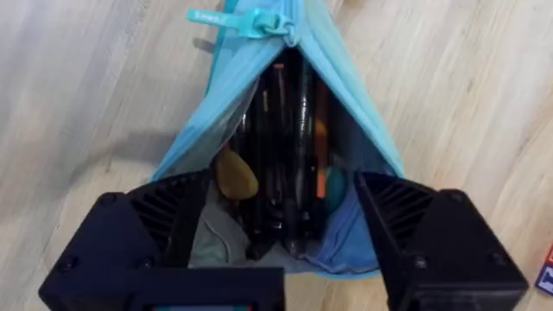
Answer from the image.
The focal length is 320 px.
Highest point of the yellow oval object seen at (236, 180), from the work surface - 3.4 centimeters.
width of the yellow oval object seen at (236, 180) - 3.7 centimeters.
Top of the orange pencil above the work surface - 4.4 centimeters.
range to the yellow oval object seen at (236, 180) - 23.5 centimeters.
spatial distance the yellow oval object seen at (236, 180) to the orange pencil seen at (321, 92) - 9.0 centimeters.
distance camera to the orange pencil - 22.7 centimeters.
